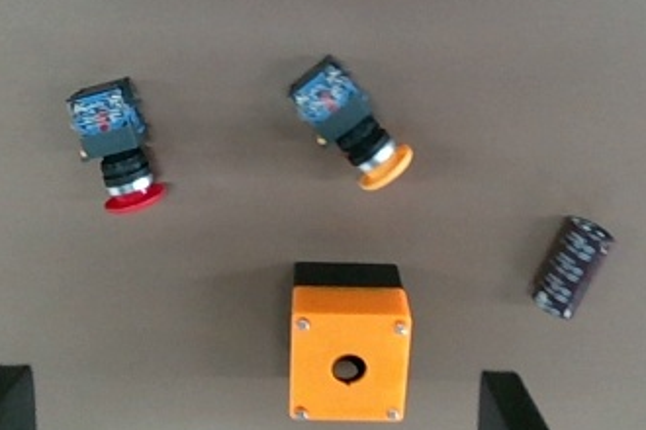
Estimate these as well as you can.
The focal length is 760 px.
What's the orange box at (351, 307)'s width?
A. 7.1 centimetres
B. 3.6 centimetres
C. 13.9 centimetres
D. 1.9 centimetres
A.

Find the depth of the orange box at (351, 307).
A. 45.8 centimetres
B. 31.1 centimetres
A.

